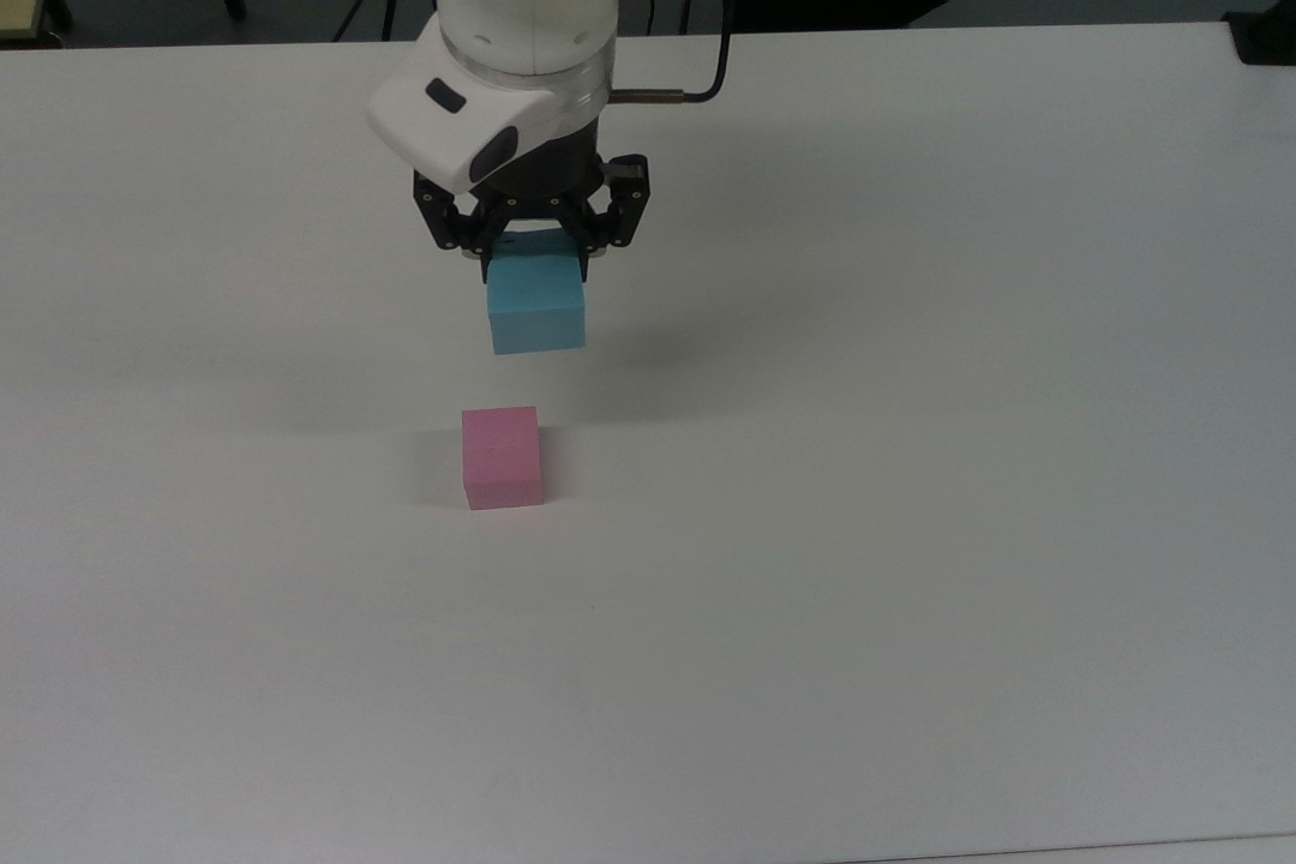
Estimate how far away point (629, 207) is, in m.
0.648
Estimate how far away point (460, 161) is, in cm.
50.5
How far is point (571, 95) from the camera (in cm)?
52.2
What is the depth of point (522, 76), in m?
0.502
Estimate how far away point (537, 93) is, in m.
0.508
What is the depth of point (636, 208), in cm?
64.8
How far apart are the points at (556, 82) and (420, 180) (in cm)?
14.5
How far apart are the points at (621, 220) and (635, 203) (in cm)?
1.8
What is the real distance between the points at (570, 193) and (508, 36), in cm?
15.4
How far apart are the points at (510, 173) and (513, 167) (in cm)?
0.5
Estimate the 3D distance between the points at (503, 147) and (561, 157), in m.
0.057
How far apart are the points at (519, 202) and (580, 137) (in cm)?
7.3
